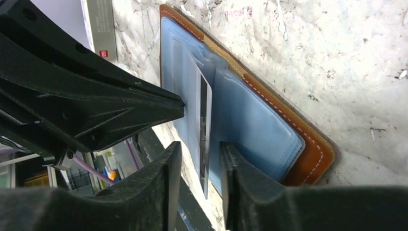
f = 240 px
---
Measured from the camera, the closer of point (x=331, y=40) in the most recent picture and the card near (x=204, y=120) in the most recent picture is point (x=331, y=40) in the most recent picture.
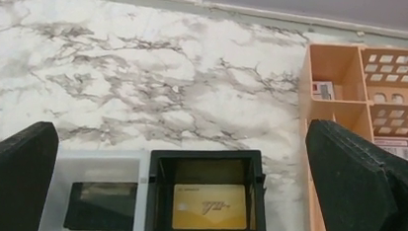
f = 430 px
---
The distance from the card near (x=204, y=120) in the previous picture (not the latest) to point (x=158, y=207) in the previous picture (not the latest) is 3.2 in.
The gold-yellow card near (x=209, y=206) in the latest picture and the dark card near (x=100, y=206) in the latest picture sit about 5.1 in from each other.
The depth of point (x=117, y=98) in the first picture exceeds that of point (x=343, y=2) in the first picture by 3.3 in.
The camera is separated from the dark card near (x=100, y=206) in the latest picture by 20.3 in.
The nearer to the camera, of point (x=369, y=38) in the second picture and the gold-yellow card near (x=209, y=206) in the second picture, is the gold-yellow card near (x=209, y=206) in the second picture.
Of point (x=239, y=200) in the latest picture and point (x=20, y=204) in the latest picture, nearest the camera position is point (x=20, y=204) in the latest picture.
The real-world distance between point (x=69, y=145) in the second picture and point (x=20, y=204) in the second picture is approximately 18.4 in.
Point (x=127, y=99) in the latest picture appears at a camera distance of 23.7 in.
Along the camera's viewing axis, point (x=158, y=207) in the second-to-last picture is 2.9 in out.
